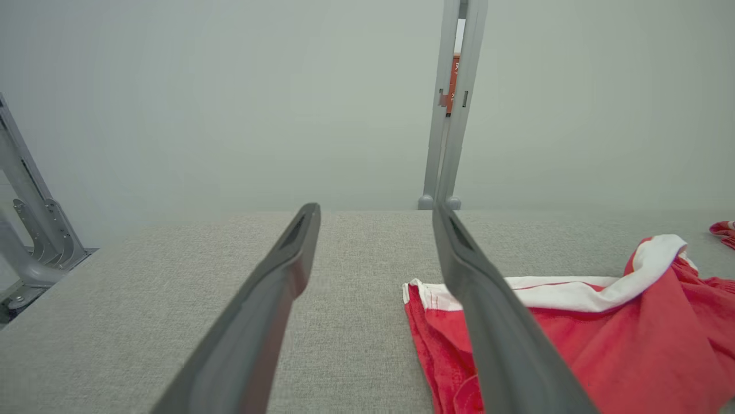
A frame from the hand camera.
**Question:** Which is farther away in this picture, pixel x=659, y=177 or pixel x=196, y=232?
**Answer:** pixel x=659, y=177

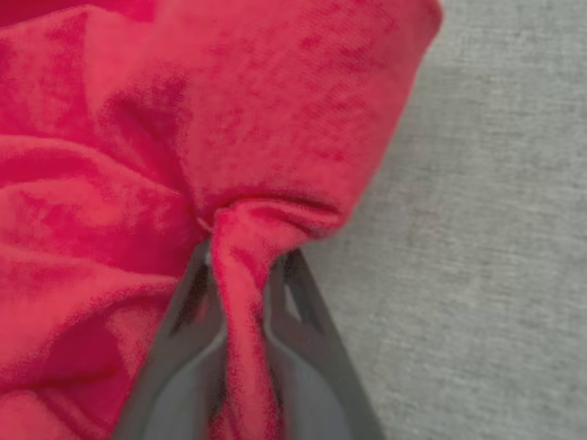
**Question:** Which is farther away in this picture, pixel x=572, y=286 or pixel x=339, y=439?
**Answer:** pixel x=572, y=286

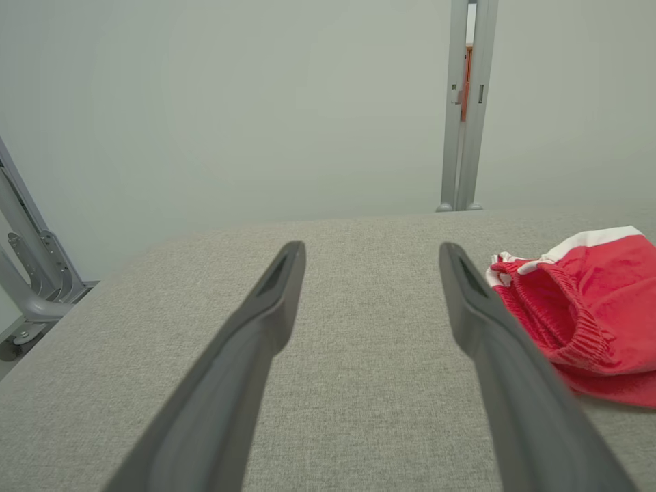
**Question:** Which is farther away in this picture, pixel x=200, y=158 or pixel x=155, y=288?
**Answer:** pixel x=200, y=158

